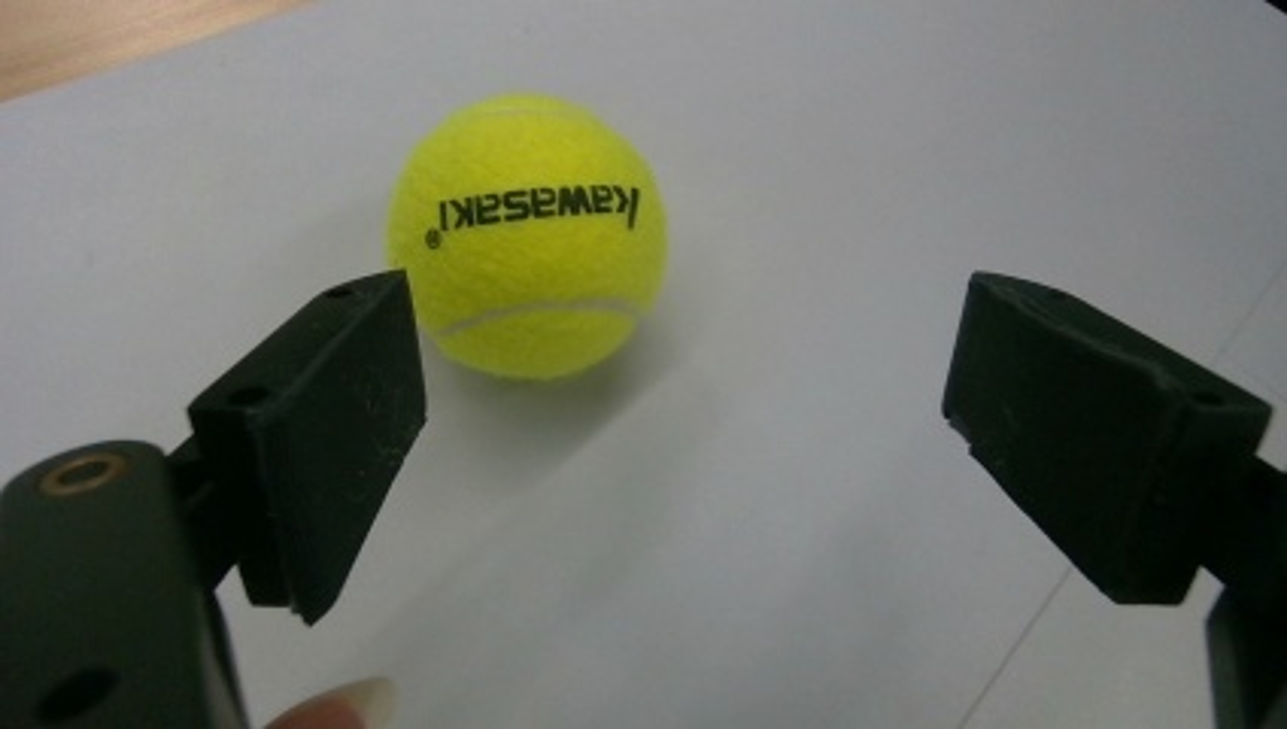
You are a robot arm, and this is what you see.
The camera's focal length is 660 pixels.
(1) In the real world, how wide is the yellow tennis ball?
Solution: around 2.4 inches
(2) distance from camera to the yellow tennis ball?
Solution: around 5.1 inches
